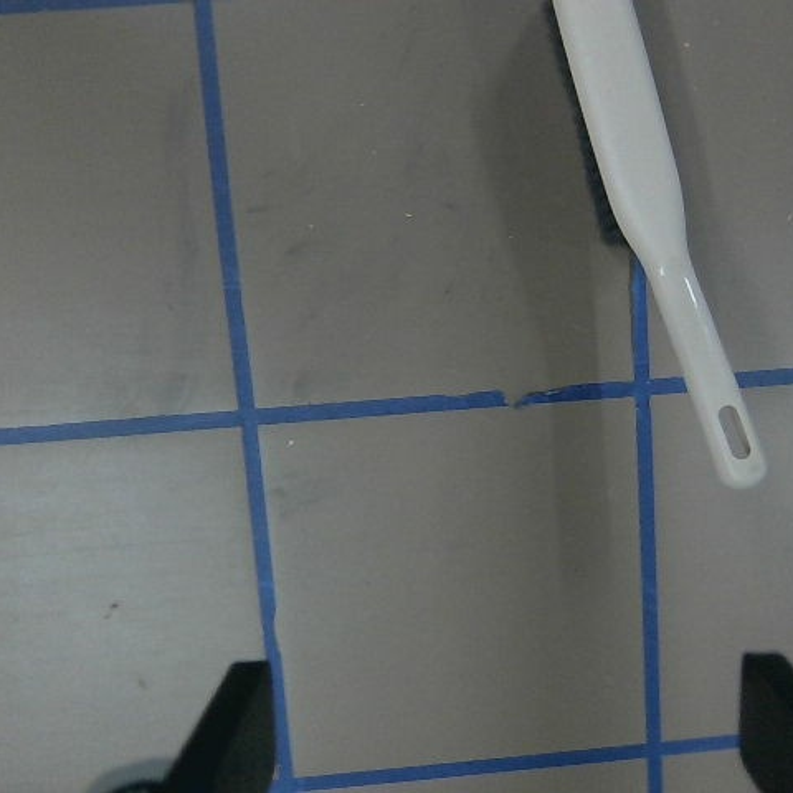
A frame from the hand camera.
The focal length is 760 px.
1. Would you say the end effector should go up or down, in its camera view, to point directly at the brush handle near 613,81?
Up.
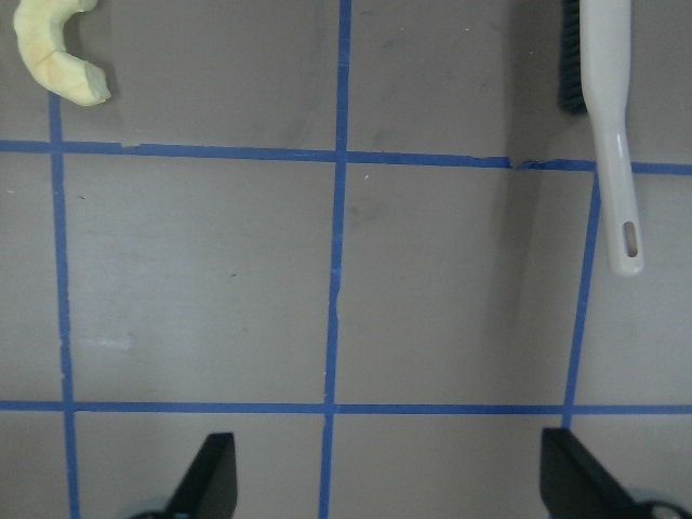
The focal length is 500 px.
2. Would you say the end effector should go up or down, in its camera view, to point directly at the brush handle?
Up.
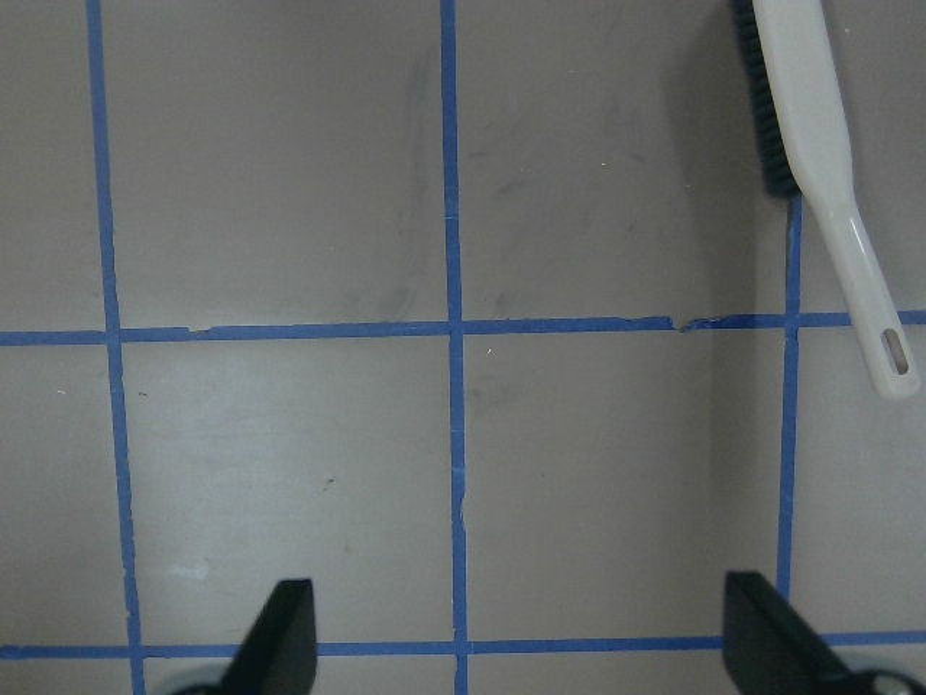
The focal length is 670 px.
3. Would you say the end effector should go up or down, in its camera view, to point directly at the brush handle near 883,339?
Up.
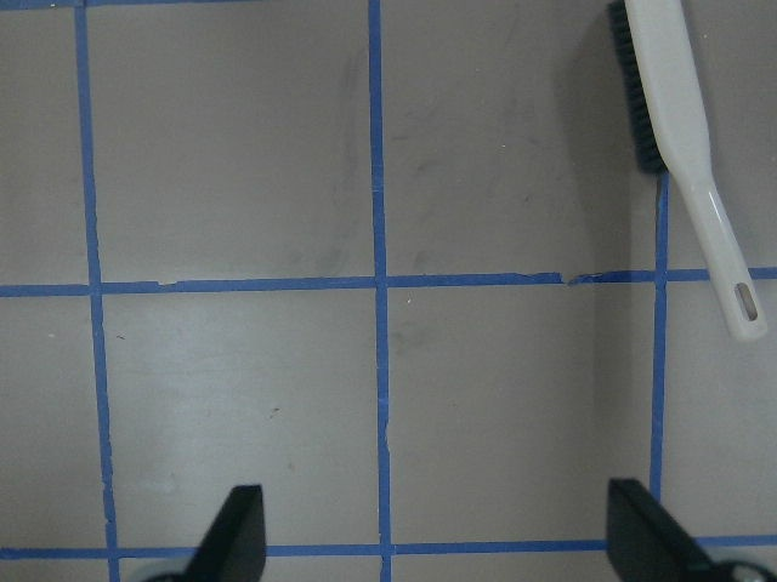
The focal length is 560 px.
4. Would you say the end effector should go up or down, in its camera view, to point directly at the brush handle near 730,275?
Up.
